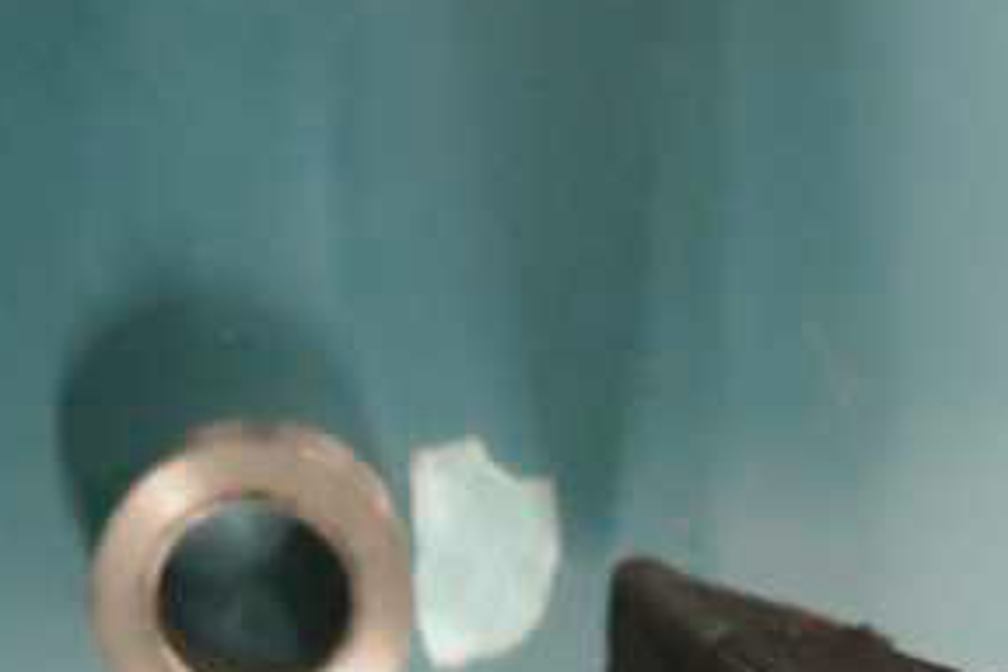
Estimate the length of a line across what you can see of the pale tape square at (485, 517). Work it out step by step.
Real size ≈ 1.8 cm
Opposite edges: (482, 438), (492, 659)
Apparent size = √((492 - 482)² + (659 - 438)²) = 221 px
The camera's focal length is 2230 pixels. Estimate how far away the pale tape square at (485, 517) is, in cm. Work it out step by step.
Depth = focal length · real size / apparent size = 2230 · 1.8 / 221 = 18.2 cm
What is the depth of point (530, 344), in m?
0.177
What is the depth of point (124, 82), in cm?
17.3
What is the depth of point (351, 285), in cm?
17.6
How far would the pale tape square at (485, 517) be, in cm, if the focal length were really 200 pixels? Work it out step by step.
Depth = focal length · real size / apparent size = 200 · 1.8 / 221 = 1.6 cm
